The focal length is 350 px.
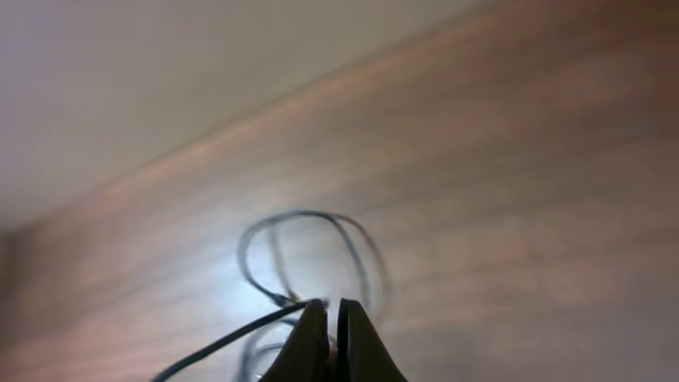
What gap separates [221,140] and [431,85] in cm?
37.1

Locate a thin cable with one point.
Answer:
(228, 342)

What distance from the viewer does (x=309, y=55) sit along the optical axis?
50.2 cm

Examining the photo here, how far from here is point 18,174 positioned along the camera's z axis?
2.088 feet

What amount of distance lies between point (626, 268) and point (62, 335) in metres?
0.905

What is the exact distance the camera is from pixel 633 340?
321 mm

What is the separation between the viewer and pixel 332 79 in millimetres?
547

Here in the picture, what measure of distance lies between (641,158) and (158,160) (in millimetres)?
740

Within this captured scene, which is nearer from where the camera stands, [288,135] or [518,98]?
[518,98]

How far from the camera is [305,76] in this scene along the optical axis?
1.789 feet

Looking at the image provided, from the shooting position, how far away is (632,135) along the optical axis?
1.187 feet

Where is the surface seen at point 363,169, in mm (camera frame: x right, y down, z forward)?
(38, -29, 484)

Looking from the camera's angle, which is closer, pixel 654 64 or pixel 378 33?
pixel 654 64

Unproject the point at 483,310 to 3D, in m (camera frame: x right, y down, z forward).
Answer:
(0.163, 0.133, 0.378)

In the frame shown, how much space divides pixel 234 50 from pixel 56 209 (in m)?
0.641

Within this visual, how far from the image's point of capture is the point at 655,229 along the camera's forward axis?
335 millimetres

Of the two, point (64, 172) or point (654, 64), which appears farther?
point (64, 172)

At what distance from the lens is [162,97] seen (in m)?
0.524
